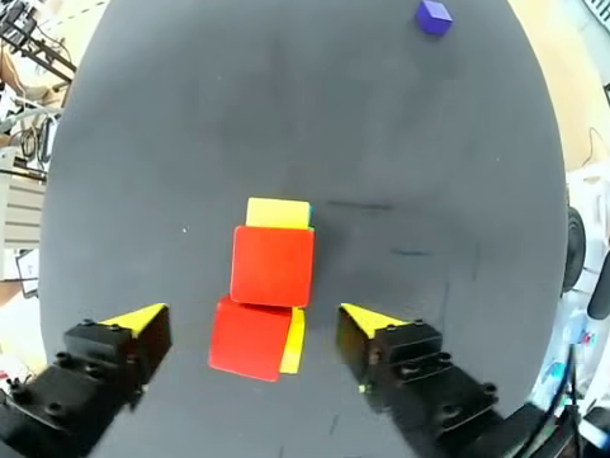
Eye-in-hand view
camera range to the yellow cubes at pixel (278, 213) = 5 in.
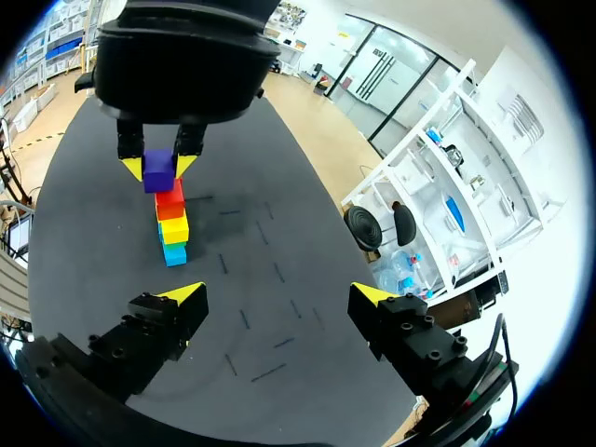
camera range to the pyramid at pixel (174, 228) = 7 in.
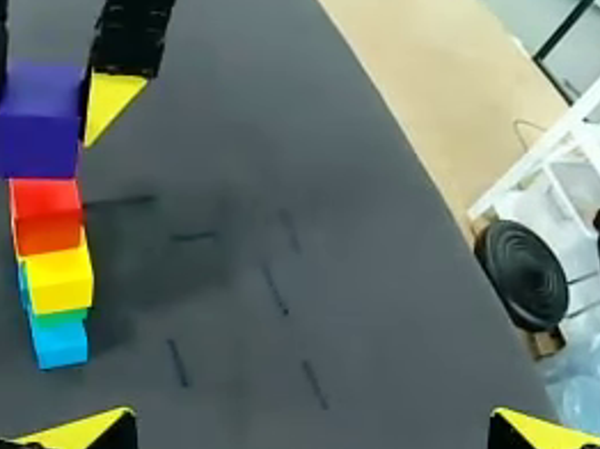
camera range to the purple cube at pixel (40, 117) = 6 in.
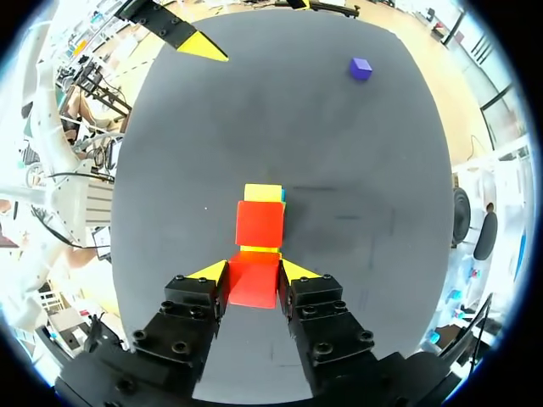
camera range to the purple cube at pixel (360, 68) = 8 in.
